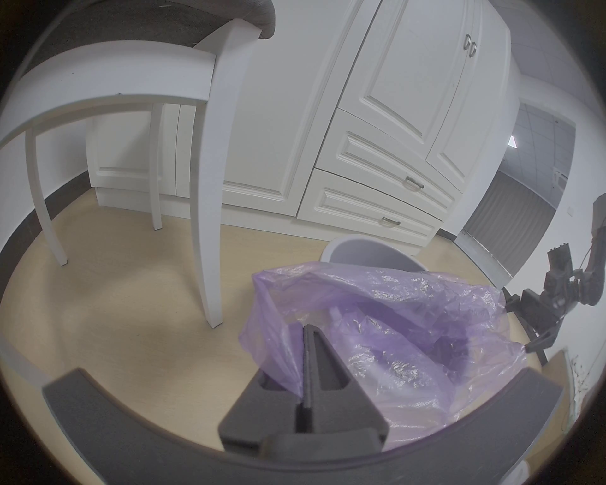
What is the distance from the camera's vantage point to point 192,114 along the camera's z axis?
0.302 meters

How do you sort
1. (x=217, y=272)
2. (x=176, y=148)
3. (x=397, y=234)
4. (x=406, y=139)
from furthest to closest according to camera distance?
(x=397, y=234)
(x=406, y=139)
(x=176, y=148)
(x=217, y=272)

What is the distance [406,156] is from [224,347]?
0.743 meters

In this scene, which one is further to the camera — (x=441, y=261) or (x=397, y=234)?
(x=441, y=261)

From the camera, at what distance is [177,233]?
42.9cm

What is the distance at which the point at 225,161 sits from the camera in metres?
0.127

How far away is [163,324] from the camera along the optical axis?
0.768 ft

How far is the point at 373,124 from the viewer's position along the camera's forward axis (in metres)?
0.397

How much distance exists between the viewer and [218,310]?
0.253m

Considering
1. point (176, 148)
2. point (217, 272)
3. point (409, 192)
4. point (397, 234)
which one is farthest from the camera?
point (397, 234)

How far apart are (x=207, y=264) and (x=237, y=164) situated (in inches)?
13.72

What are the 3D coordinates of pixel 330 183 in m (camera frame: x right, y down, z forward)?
(0.088, -0.190, 0.504)

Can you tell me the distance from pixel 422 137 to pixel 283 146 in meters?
0.488

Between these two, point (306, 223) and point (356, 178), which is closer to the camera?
point (356, 178)

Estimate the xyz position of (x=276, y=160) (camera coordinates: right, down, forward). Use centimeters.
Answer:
(-7.3, -23.4, 43.1)

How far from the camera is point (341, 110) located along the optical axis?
0.363 m

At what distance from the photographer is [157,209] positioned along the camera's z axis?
0.377m

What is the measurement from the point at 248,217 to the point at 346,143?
0.389 meters

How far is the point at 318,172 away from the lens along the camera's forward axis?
0.473 meters

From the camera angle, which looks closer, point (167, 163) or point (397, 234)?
point (167, 163)

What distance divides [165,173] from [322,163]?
1.562 feet

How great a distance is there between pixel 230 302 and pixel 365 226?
557 mm

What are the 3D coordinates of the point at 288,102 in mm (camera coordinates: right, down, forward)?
(-35, -358, 336)
